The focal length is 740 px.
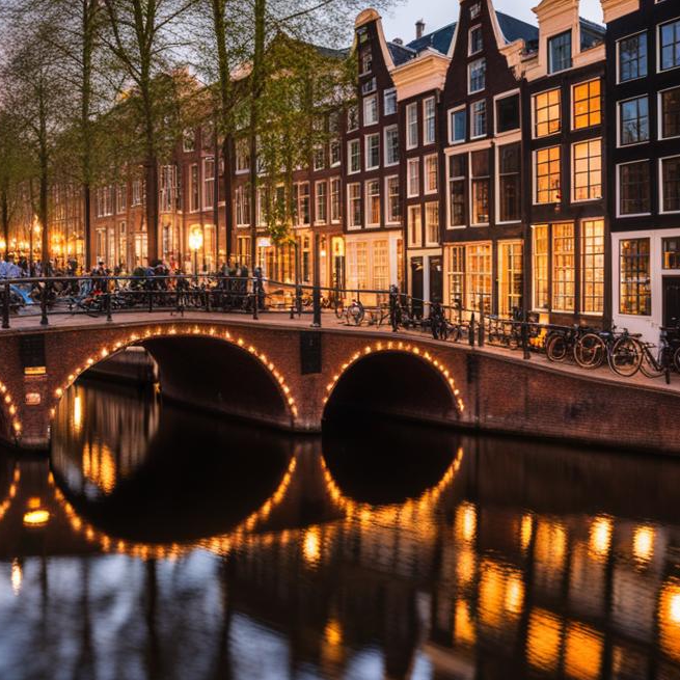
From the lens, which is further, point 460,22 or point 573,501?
point 460,22

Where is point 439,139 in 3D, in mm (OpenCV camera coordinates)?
(4169, -8376, 30569)

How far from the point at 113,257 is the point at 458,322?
1922 inches

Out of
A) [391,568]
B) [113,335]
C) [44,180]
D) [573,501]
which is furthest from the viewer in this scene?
[44,180]

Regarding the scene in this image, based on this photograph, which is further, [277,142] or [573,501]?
[277,142]

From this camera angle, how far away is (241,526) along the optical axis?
44.1 ft

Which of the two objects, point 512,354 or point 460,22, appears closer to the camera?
point 512,354

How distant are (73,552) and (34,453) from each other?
4897mm

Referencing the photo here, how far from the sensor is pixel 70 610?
10003mm

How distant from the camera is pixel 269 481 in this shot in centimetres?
1620

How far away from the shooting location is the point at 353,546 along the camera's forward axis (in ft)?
40.6

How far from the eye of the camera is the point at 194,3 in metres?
22.3

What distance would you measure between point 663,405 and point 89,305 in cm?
1367

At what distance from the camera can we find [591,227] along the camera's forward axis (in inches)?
974

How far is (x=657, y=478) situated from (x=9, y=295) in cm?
1407

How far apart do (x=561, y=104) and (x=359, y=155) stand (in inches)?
488

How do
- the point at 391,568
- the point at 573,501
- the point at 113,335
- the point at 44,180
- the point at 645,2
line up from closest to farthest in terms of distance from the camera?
1. the point at 391,568
2. the point at 573,501
3. the point at 113,335
4. the point at 645,2
5. the point at 44,180

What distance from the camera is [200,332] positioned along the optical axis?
17573mm

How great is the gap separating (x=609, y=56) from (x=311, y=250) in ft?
64.1

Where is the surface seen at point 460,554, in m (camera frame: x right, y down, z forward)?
(1.90, 3.37, 11.89)

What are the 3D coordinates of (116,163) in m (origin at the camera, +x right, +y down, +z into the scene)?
(-7.50, -5.96, 24.91)

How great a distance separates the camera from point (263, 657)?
8725 mm

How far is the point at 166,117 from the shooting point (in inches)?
945
